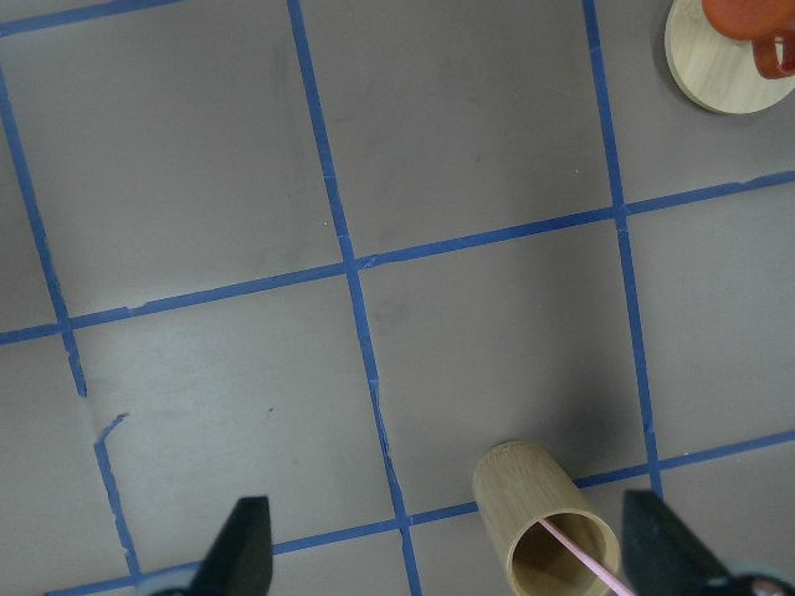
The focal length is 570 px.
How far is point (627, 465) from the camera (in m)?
0.533
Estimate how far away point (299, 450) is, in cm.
51.3
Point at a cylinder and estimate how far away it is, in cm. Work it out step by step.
Pixel: (519, 484)
Edge pixels: (494, 544), (588, 504)
Size in pixels = √((588 − 494)² + (544 − 504)²) = 102 px
Real size ≈ 7.7 cm
Distance = focal length × real size ÷ size in pixels = 570 × 7.7 ÷ 102 = 43.0 cm
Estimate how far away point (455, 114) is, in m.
0.482
